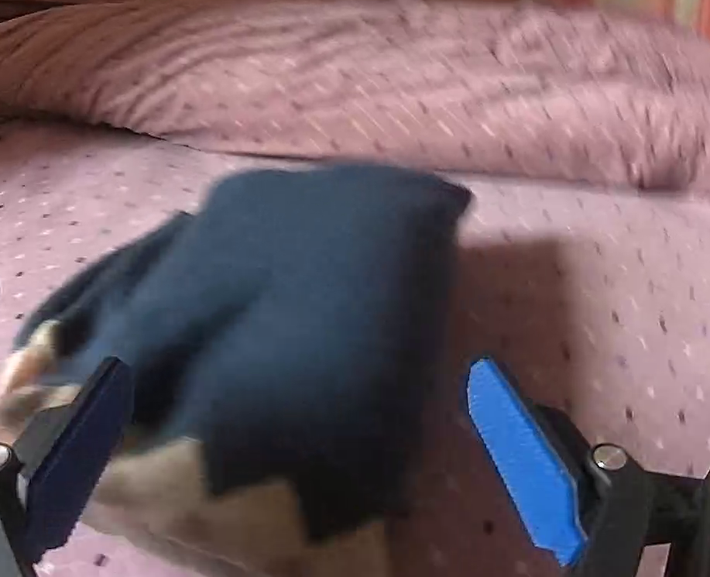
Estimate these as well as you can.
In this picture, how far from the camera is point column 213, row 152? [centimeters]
61.4

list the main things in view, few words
dark blue and beige cloth, pink patterned bedding, gripper jaws

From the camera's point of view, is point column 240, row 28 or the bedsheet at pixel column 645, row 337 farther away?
point column 240, row 28

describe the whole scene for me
A gripper with two blue-padded jaws is over a pinkish bed covering with small dark and light marks. A dark navy piece of fabric with a beige section sits bunched up between and beyond the jaws, slightly blurred. Behind it is a long raised roll or fold of similar pink patterned fabric.

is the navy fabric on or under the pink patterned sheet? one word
on

